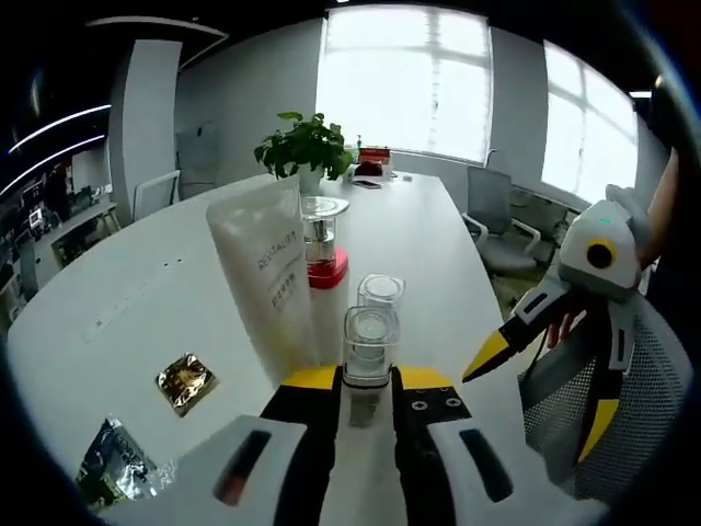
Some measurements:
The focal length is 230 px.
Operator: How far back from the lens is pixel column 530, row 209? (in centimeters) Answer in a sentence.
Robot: Pixel column 530, row 209 is at a depth of 162.7 centimeters.
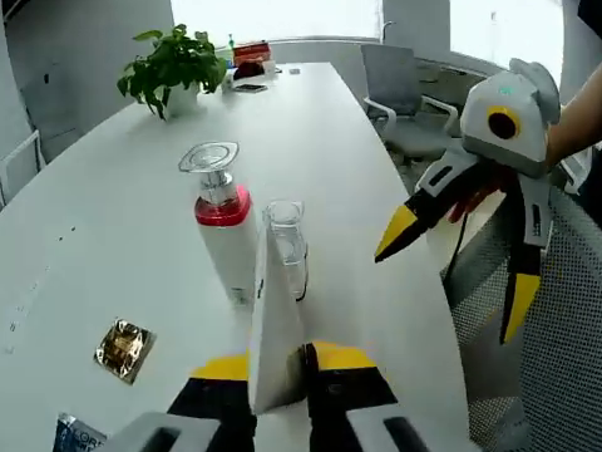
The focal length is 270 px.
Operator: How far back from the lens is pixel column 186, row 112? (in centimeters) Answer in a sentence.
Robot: Pixel column 186, row 112 is at a depth of 81.1 centimeters.
